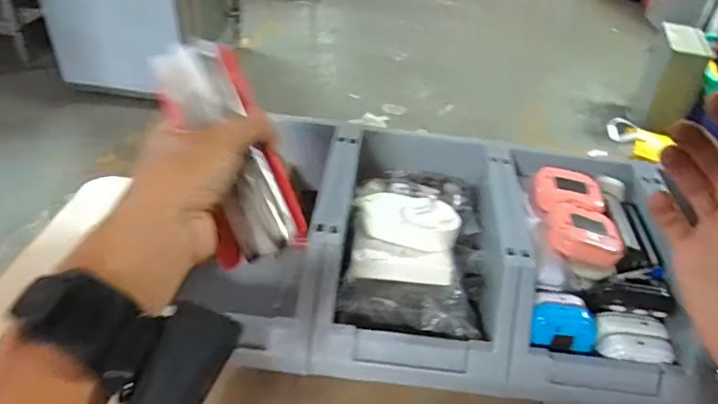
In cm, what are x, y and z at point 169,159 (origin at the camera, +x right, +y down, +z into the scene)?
(-10.1, -2.2, 29.5)

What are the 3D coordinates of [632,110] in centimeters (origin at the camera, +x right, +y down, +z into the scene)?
(135.5, -45.2, 259.8)

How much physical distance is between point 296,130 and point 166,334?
0.344m

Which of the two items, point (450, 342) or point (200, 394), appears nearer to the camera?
point (200, 394)

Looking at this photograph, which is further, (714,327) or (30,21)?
(30,21)

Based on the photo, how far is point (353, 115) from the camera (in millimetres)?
2122

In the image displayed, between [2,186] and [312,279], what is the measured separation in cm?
164.6

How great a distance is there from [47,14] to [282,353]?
201.7cm

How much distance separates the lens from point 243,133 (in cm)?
33.9

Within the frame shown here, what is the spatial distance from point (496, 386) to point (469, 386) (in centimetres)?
2.1

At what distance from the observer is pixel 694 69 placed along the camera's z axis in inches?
81.98

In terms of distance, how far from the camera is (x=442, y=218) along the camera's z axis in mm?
474

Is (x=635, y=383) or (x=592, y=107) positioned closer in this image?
(x=635, y=383)

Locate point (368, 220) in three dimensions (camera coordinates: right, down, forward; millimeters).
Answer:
(9, 17, 487)

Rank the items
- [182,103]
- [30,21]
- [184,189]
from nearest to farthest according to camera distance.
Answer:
[184,189]
[182,103]
[30,21]

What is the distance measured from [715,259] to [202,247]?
0.290 m

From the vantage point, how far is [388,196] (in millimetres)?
492

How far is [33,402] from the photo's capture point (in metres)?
0.233

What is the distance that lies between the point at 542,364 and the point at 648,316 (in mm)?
101

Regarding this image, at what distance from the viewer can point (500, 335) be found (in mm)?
418

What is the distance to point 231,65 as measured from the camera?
37.3 cm

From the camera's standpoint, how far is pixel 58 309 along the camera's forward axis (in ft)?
0.816

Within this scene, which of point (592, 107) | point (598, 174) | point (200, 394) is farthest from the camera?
point (592, 107)
